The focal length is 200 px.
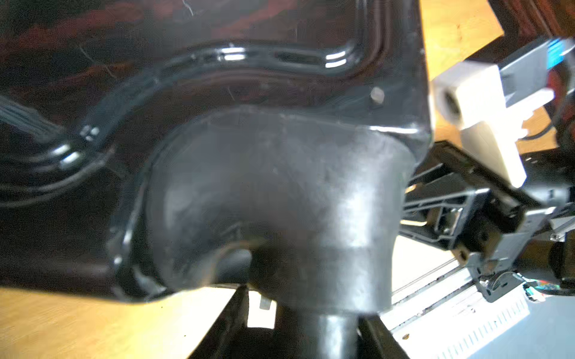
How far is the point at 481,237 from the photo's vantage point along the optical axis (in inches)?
6.32

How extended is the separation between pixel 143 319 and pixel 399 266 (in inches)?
15.51

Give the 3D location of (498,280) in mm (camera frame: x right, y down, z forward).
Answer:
(353, 160, 337)

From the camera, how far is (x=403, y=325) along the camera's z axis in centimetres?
32.6

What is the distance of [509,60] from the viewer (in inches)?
4.26

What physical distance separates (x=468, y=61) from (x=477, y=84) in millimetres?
27

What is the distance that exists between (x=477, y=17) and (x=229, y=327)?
2.421 feet

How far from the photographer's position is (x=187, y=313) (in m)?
0.283

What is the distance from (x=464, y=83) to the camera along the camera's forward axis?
0.115 metres

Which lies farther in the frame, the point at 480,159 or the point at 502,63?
the point at 480,159

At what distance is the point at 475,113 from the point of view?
11.9cm

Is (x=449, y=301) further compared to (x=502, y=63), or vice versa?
(x=449, y=301)

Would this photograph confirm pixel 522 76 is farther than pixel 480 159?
No

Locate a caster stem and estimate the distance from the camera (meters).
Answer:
[337, 337], 0.060 meters

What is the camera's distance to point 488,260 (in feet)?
0.519

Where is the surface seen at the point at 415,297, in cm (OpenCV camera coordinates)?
(21.3, 18.7, 33.8)

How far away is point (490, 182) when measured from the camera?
0.156 meters

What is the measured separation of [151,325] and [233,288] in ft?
0.375
